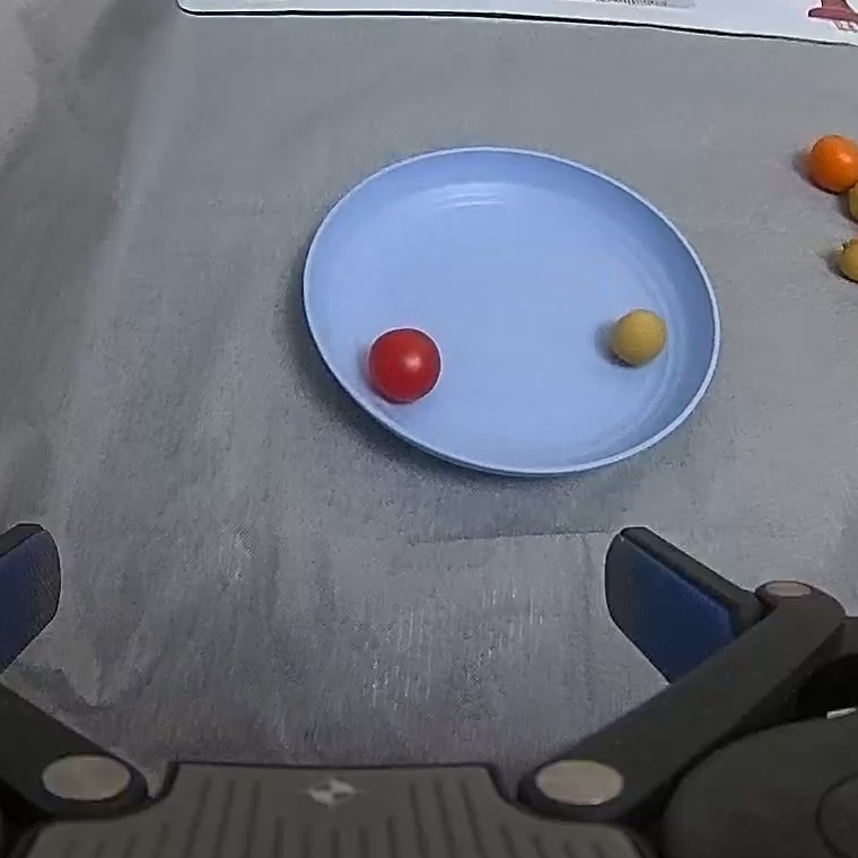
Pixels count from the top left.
Input: Hey, quick one: is the blue plate at pixel <509, 256> or the red tomato at pixel <403, 358> the smaller object in real life?
Output: The red tomato
Input: So if the blue plate at pixel <509, 256> were to go to where the red tomato at pixel <403, 358> is, what's that move in the camera's left/right, up/down and forward/back?
Output: Left by 5.9 centimeters, down by 4.9 centimeters, back by 6.2 centimeters
Input: To get the red tomato at pixel <403, 358> over to the yellow-green fruit at pixel <635, 338>, would it have to go right or left in the image?
Output: Right
